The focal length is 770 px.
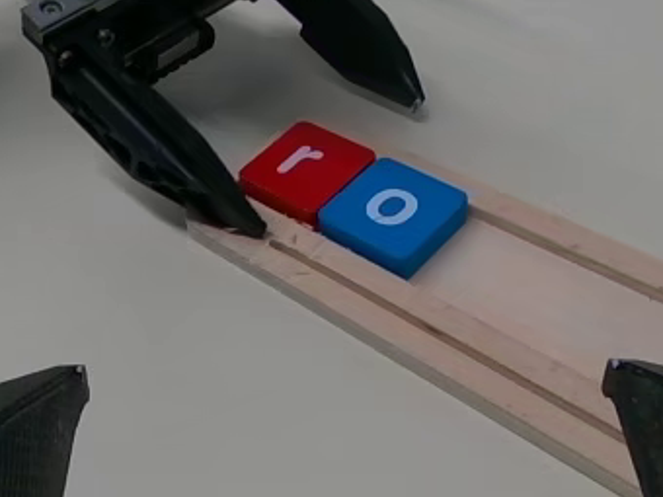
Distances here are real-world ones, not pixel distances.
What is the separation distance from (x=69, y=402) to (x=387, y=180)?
150 millimetres

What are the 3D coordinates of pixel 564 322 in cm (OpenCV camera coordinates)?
(5.8, 1.9, 19.8)

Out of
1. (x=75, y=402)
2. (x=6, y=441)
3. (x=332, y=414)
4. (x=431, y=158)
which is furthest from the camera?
(x=431, y=158)

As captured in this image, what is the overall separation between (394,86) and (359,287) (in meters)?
0.083

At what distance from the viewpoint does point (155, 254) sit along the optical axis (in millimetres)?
230

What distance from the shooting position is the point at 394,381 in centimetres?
19.2

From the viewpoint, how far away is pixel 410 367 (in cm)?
19.3

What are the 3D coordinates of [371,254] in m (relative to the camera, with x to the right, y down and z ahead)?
(0.011, 0.002, 0.216)

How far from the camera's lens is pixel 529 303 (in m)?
0.203

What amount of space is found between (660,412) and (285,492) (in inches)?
3.99

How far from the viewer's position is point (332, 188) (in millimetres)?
231

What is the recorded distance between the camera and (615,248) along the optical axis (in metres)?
0.209

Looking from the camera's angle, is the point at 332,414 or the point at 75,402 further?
the point at 332,414

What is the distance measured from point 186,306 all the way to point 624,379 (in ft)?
0.450

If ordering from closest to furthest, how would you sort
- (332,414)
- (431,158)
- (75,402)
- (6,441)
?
1. (6,441)
2. (75,402)
3. (332,414)
4. (431,158)

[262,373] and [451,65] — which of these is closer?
[262,373]

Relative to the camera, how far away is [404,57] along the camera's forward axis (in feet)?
0.850

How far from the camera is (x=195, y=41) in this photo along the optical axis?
26.1 cm

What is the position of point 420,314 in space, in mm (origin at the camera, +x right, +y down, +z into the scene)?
(23, 17, 200)

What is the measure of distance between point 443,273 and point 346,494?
2.72 inches

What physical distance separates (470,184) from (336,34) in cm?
7.6

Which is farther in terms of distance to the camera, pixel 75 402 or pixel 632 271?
pixel 632 271

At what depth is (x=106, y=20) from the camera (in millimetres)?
231
